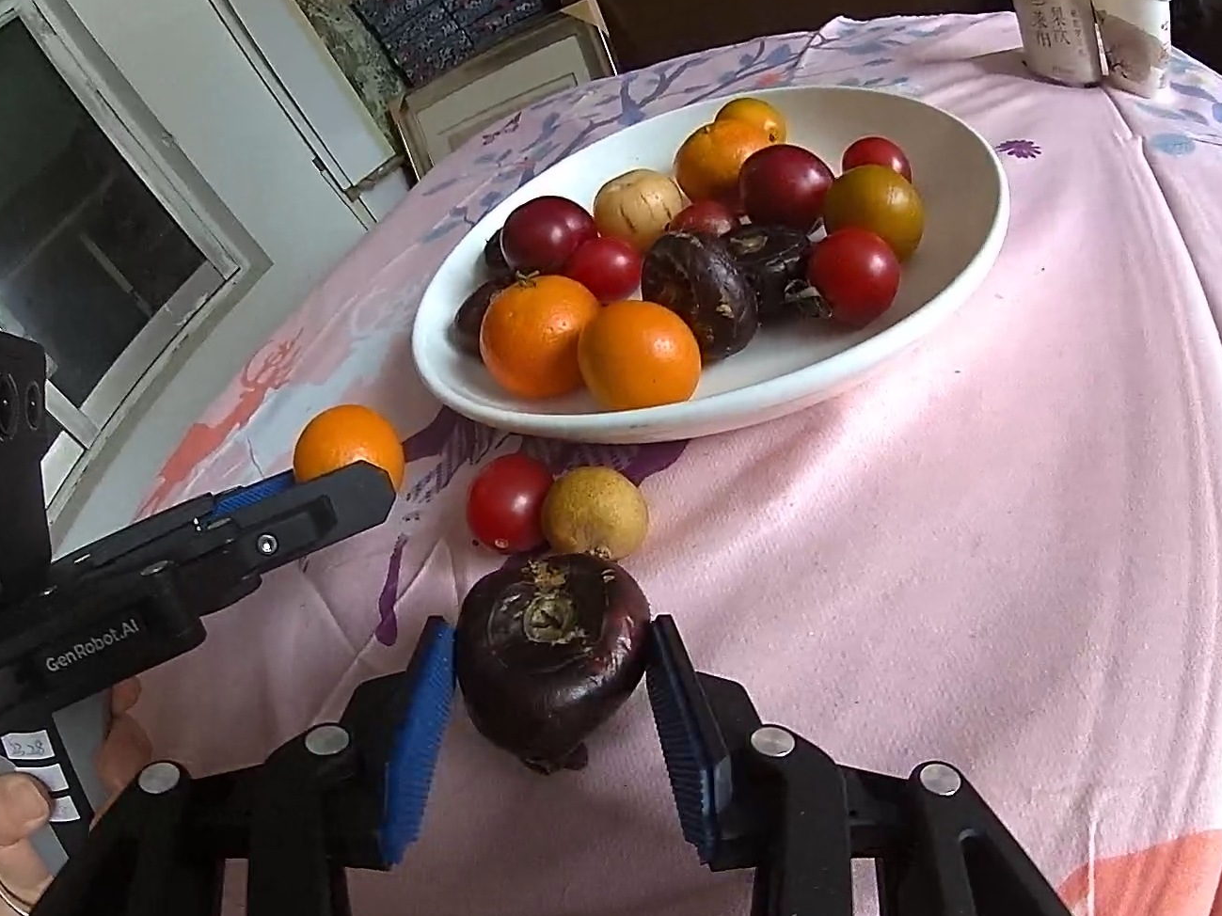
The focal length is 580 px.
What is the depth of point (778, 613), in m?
0.129
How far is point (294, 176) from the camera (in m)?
1.213
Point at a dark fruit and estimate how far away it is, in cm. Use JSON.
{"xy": [554, 659], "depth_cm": 11.2}
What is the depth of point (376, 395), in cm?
30.4
